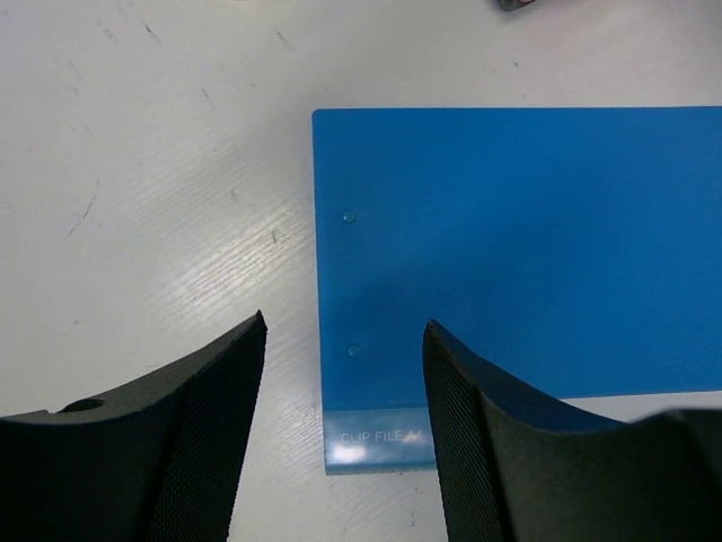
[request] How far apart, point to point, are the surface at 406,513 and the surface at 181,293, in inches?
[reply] 8.4 in
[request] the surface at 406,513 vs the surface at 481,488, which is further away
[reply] The surface at 406,513
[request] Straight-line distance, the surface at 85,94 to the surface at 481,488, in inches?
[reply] 13.0 in
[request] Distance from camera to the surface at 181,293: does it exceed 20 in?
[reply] Nope
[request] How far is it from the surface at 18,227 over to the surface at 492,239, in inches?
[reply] 12.3 in
